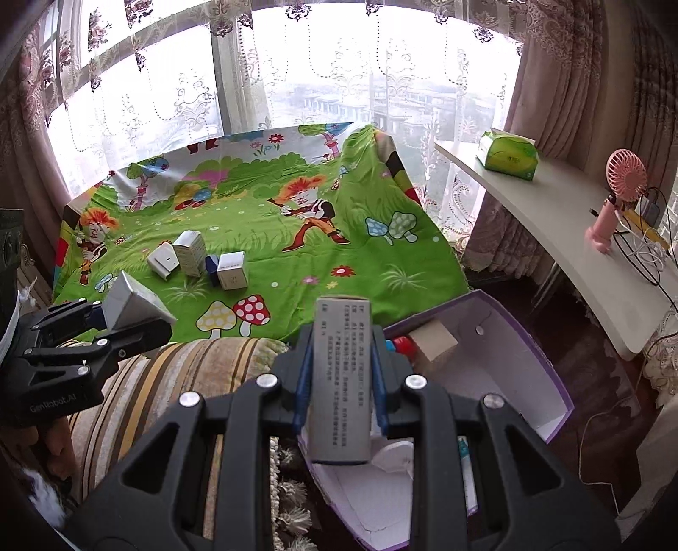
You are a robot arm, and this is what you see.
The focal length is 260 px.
In this image, the depth of the point at 289,68 is roughly 57.2 centimeters.
Comparing the point at 399,63 and the point at 252,422, the smaller distance from the camera belongs to the point at 252,422.
From the viewpoint of this photo, the point at 363,360 is 9.9 centimeters away.
The point at 250,98 and the point at 550,182 differ in depth, and the closer of them is the point at 550,182.
The point at 252,422 and the point at 550,182 sit about 73.6 centimeters from each other.
